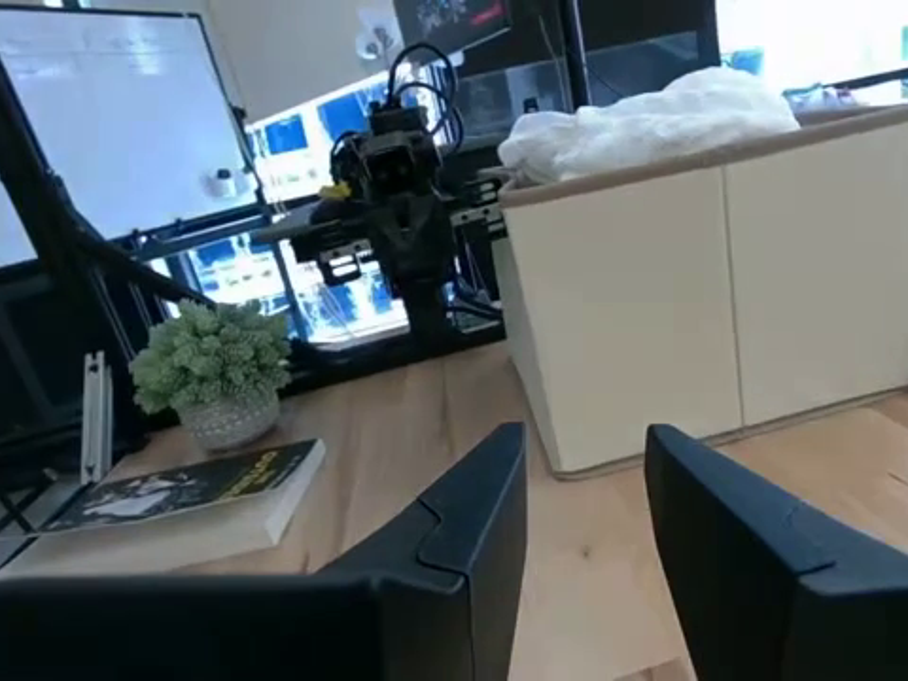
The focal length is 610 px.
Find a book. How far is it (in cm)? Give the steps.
Location: (205, 511)
Edges: (24, 551), (307, 489)
Apparent size = √((307 − 24)² + (551 − 489)²) = 290 px
Actual size ≈ 21.9 cm
Depth = focal length × actual size ÷ apparent size = 610 × 21.9 ÷ 290 = 46.1 cm
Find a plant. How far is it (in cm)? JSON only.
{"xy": [212, 356], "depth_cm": 58.3}
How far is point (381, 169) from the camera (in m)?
0.549
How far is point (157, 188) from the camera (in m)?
3.174
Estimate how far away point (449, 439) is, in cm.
55.0
